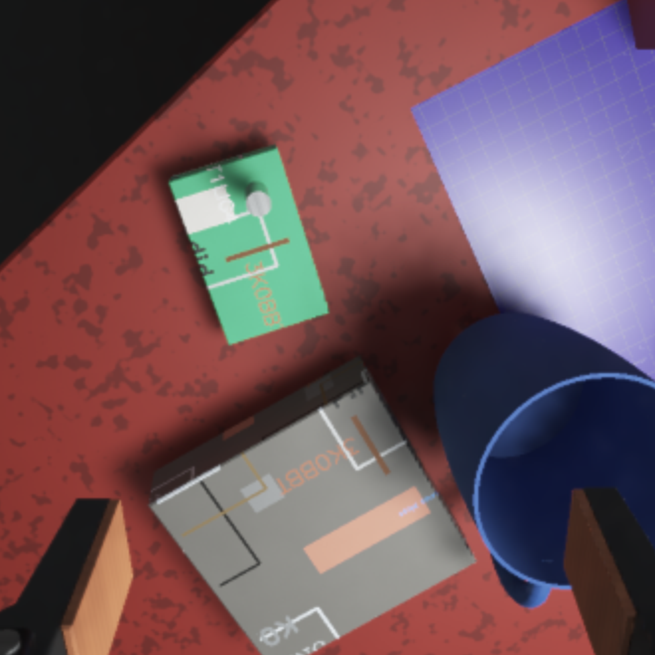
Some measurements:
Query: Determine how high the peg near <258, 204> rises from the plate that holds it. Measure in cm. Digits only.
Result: 2.7
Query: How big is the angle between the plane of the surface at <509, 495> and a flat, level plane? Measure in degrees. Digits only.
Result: 84
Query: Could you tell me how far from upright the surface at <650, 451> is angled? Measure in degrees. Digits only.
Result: 2
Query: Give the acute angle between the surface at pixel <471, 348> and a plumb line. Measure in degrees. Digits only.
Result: 7
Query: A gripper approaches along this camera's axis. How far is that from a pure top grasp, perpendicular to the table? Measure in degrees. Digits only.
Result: 19
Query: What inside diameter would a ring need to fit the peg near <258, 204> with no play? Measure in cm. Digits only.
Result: 1.0
